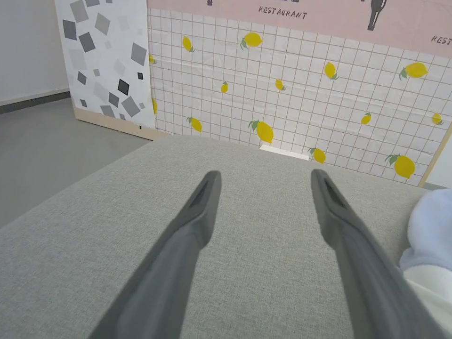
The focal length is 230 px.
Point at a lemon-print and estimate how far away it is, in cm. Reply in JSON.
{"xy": [414, 69], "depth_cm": 77.7}
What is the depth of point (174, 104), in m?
1.10
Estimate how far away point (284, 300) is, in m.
0.22
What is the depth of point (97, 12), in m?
1.00
